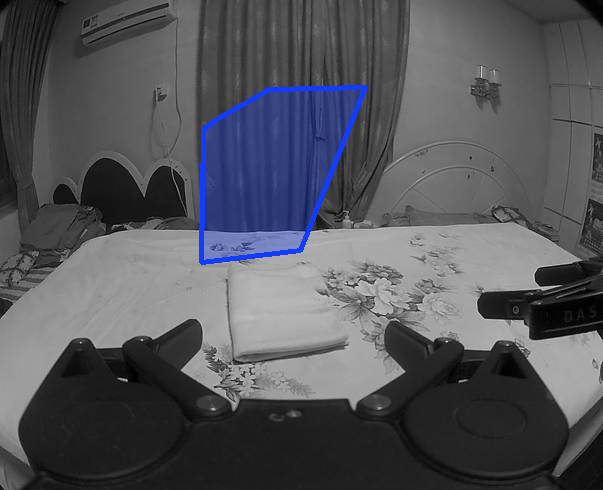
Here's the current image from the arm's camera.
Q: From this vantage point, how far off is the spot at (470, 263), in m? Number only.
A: 0.69
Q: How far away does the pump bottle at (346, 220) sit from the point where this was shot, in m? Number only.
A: 1.87
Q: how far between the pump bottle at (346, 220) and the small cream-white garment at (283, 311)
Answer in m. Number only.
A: 1.50
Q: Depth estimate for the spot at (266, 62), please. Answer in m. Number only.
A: 1.52
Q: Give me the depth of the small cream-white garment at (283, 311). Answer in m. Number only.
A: 0.45
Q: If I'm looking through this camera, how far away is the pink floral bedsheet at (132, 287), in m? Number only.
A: 0.56
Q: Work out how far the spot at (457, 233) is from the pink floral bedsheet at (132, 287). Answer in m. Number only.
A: 1.03
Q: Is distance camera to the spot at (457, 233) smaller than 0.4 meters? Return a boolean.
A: False
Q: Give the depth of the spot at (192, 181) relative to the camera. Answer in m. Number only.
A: 1.87
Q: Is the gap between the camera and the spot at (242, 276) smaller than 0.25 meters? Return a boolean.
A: False
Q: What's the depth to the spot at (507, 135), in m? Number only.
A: 1.76
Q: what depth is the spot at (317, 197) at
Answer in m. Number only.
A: 1.93
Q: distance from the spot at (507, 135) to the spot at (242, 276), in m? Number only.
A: 2.55
